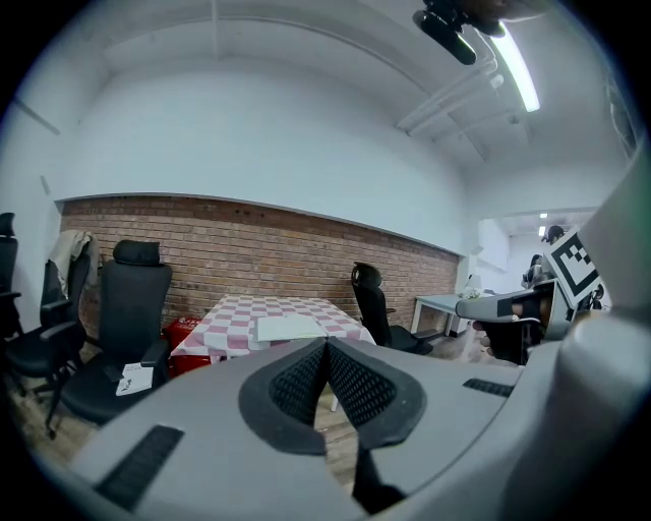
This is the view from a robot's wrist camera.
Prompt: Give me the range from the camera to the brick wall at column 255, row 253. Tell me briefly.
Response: The camera is separated from the brick wall at column 255, row 253 by 109 centimetres.

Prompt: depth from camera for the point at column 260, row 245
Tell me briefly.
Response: The point at column 260, row 245 appears at a camera distance of 110 centimetres.

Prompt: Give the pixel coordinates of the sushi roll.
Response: I can't spot any sushi roll.

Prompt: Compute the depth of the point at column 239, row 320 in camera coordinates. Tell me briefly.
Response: In camera coordinates, the point at column 239, row 320 has a depth of 66 centimetres.

